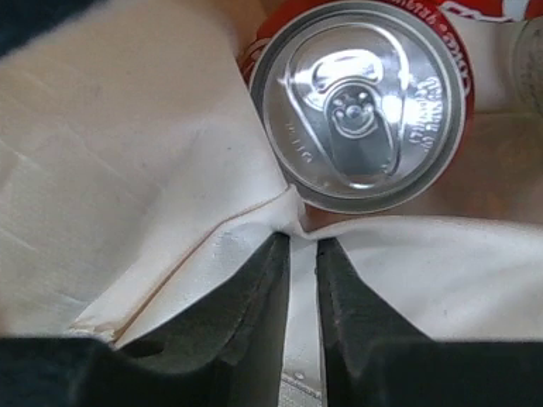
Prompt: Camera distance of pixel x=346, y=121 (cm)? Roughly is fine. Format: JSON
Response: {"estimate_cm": 14}

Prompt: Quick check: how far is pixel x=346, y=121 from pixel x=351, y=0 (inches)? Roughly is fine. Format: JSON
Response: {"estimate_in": 1}

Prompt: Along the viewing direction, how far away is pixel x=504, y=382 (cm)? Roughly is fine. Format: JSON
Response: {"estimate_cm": 3}

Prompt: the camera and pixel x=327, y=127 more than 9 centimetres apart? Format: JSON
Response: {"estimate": true}

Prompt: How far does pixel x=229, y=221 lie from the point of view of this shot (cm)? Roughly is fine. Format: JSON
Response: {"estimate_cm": 15}

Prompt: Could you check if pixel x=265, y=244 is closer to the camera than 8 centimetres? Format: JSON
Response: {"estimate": false}

